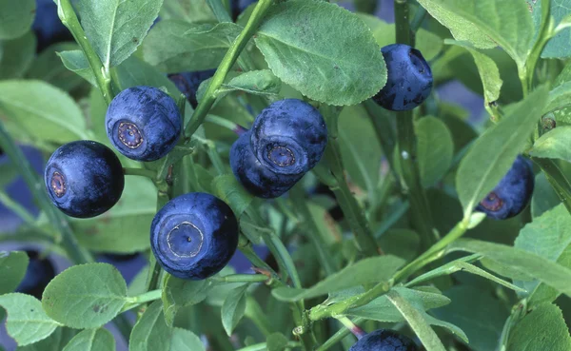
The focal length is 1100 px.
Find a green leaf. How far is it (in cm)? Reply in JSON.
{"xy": [345, 278], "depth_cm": 11.1}
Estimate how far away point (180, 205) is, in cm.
13.3
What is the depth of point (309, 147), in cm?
13.2
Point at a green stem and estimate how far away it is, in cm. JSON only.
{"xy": [397, 277], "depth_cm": 11.9}
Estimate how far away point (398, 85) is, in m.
0.14
